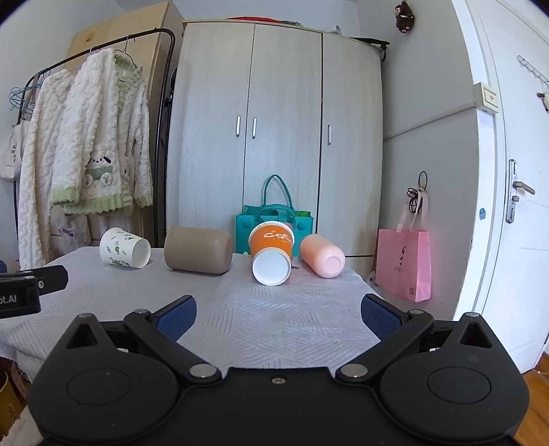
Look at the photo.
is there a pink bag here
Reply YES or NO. YES
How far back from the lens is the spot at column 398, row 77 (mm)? 976mm or so.
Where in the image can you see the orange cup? column 272, row 252
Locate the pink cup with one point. column 322, row 256
